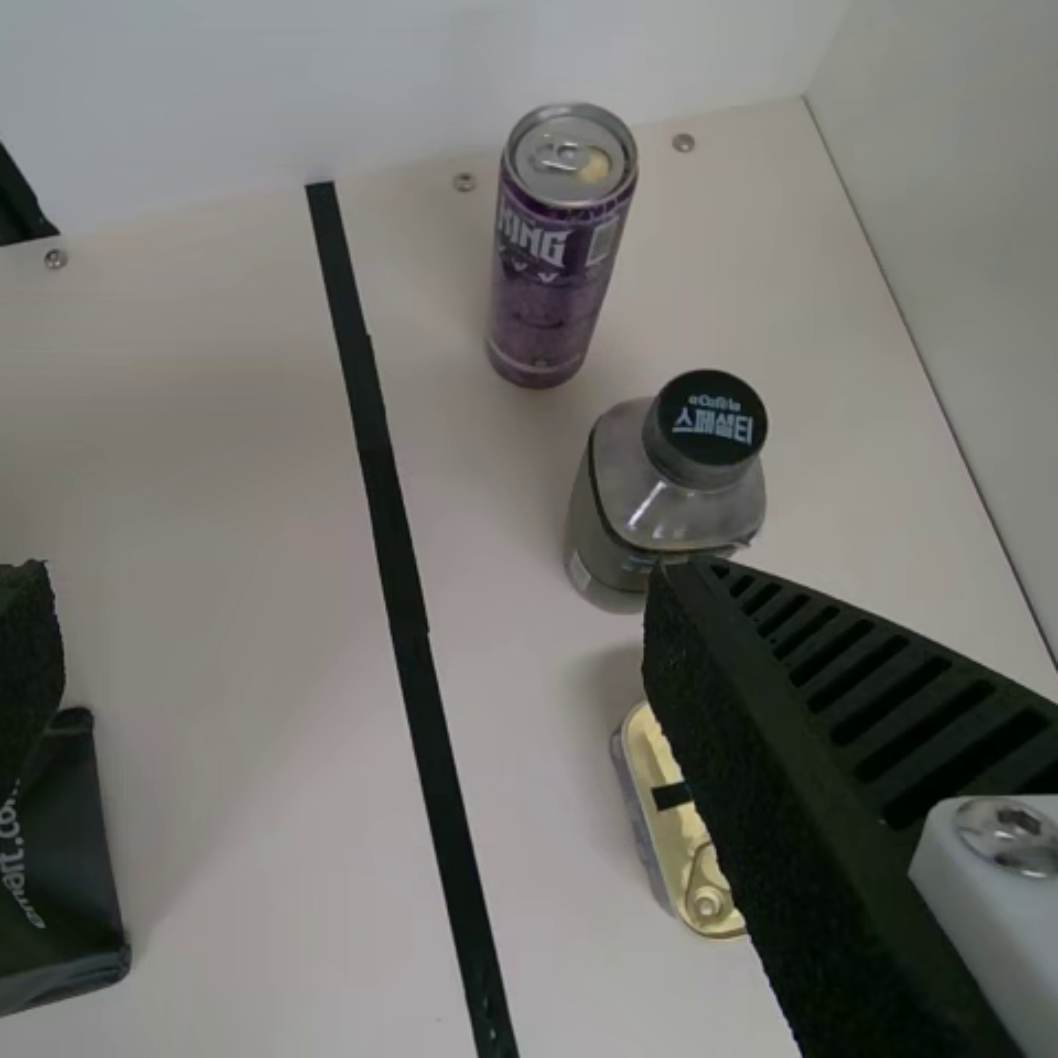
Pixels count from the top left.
Which is narrower in reality: the tin at (x=571, y=155) or the silver screw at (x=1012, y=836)? -> The silver screw.
Compared with the silver screw, is the tin at (x=571, y=155) farther from the camera or closer to it? -> Farther.
As the image shows it, is the bag at (x=27, y=935) left or right of the silver screw? -> Left.
Pretend the robot grabs the bag at (x=27, y=935) and brings it to the tin at (x=571, y=155). Does the gripper carry it left or right in the frame? -> Right.
Thinking about the bag at (x=27, y=935), would the silver screw need to go farther away from the camera or closer to the camera to end up in the same spot? -> Farther.
Image-space vertical direction of the bag at (x=27, y=935) relative to the tin at (x=571, y=155): up or down? -> Down.
Which direction in the image, down or up, should the silver screw be moved toward the tin at (x=571, y=155)? -> Up.
